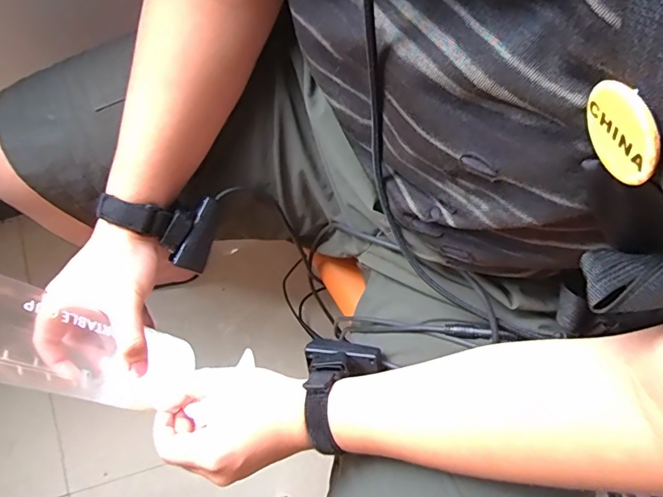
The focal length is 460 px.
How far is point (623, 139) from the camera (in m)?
0.179
